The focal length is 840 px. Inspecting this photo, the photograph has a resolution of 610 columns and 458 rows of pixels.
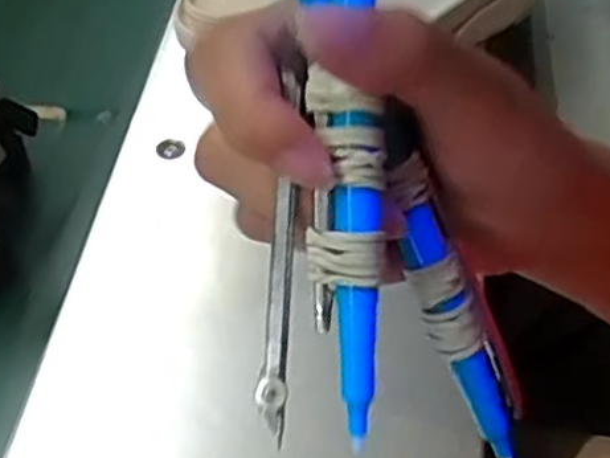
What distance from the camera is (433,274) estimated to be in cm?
20.7

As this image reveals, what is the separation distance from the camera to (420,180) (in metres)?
0.201

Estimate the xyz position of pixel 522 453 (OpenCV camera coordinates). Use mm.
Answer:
(150, 154, 580)

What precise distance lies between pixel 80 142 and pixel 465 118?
17.95 inches

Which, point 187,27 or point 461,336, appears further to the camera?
point 187,27

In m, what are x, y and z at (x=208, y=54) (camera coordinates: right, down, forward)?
(-0.021, -0.038, 0.185)

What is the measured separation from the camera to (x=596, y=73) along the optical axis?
0.639 metres

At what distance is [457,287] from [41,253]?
0.394 m

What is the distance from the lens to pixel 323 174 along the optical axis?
0.182 metres

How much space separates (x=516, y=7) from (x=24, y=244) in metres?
0.379

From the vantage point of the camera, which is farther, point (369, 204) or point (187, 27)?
point (187, 27)

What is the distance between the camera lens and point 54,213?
0.567 meters

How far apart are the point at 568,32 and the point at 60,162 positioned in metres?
0.390

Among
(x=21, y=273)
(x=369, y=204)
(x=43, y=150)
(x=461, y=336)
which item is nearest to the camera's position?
(x=369, y=204)

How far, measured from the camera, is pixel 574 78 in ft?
2.114

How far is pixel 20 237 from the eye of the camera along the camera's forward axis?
54.6 centimetres

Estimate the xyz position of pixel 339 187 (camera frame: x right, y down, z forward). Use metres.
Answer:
(0.008, -0.009, 0.183)

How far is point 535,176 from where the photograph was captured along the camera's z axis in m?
0.206

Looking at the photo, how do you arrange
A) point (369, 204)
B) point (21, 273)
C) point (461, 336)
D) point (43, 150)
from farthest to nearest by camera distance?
point (43, 150) → point (21, 273) → point (461, 336) → point (369, 204)

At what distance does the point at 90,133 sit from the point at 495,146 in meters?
0.453

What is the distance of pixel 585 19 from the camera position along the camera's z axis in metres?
0.633

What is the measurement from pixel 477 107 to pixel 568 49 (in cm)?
49.6

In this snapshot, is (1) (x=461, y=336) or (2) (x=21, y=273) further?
(2) (x=21, y=273)
